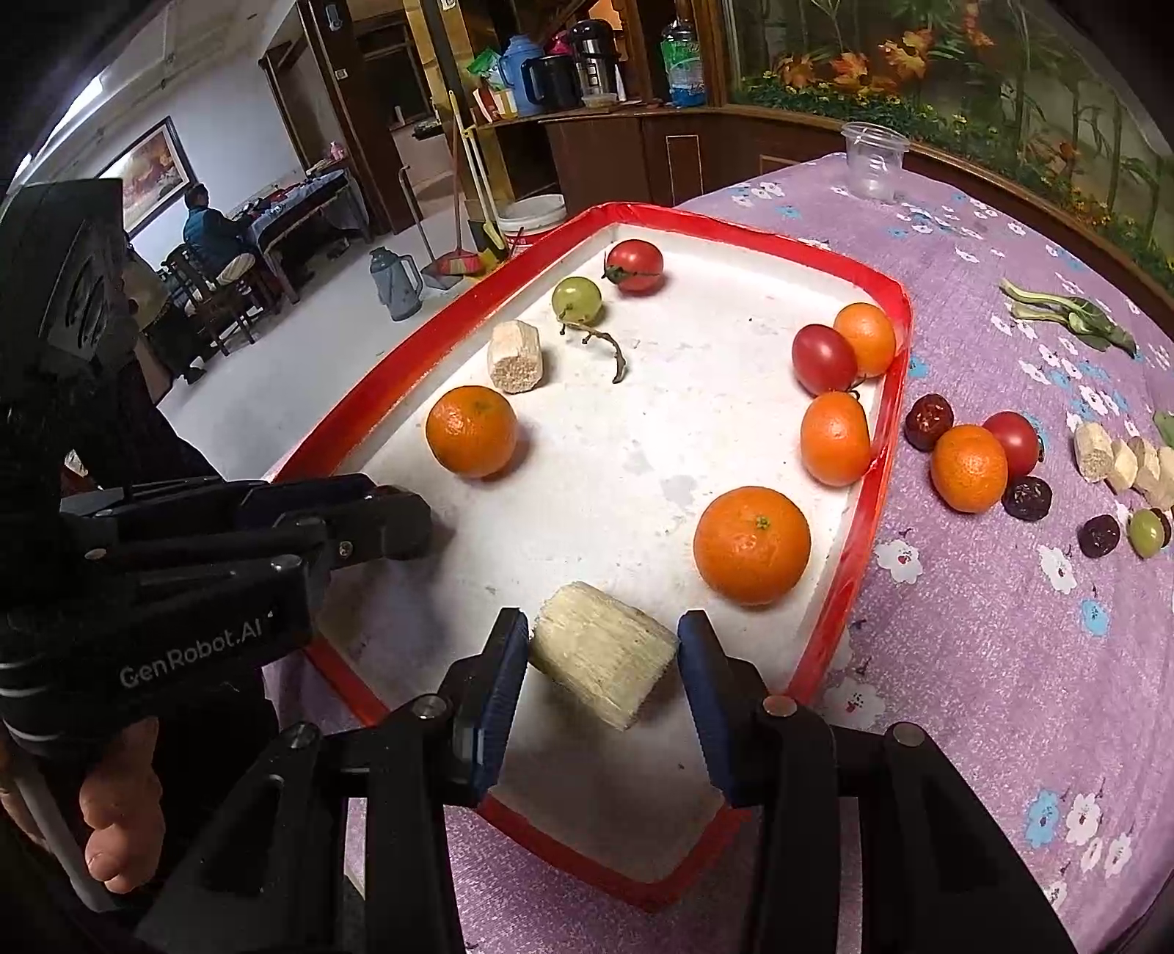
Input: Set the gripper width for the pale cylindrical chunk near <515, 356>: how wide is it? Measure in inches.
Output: From the image, the width of the pale cylindrical chunk near <515, 356> is estimated at 0.9 in.
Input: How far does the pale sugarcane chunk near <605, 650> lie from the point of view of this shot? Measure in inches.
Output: The picture puts the pale sugarcane chunk near <605, 650> at a depth of 4.3 in.
